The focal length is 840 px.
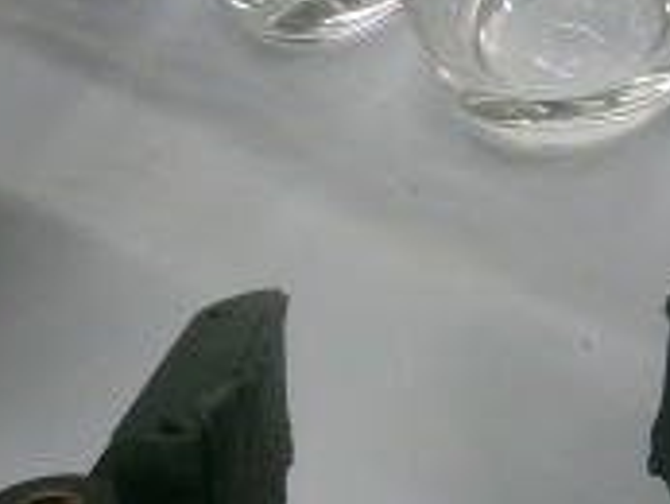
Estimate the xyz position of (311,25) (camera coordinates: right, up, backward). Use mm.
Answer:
(-5, 58, -219)

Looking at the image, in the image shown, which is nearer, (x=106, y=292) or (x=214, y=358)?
(x=214, y=358)

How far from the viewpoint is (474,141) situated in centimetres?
18.8

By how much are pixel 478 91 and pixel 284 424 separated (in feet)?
0.36

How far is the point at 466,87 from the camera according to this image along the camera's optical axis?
18.5 cm

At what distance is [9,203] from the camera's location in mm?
228

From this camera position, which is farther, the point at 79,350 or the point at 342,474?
the point at 79,350

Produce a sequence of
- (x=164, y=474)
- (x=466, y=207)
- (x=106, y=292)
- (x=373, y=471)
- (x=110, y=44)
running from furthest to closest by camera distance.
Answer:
(x=110, y=44), (x=106, y=292), (x=466, y=207), (x=373, y=471), (x=164, y=474)

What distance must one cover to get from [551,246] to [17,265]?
0.13 meters

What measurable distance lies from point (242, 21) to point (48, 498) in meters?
0.18

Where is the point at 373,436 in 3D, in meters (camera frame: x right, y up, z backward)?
(0.008, -0.036, -0.161)

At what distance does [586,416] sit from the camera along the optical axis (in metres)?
0.15

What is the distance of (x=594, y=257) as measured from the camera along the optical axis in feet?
0.54

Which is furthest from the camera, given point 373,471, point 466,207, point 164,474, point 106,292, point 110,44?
point 110,44

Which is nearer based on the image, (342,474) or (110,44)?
(342,474)

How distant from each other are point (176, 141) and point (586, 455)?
0.425 feet

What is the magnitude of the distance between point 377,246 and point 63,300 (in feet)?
0.26

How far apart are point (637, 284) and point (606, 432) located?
30 millimetres

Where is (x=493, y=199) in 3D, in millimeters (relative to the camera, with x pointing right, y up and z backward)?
(34, 11, -179)

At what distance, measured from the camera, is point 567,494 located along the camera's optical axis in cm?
14.3

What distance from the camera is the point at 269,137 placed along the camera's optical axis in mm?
210

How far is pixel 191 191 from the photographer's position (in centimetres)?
20.9

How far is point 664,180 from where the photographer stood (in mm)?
168
